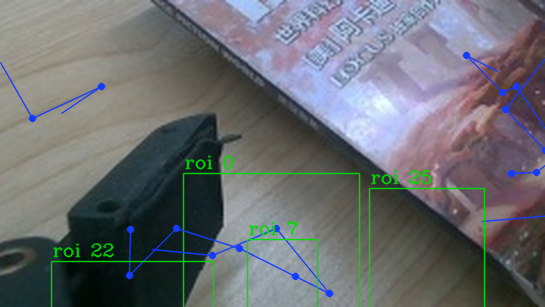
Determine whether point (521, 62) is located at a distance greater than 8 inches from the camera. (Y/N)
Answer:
N
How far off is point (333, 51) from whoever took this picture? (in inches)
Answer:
~4.6 inches
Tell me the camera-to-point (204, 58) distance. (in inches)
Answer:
~6.1 inches
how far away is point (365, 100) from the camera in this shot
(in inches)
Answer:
~4.3 inches
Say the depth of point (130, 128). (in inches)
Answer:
~5.5 inches
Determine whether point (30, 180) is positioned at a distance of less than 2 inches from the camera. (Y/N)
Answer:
N
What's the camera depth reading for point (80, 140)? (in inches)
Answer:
~5.4 inches
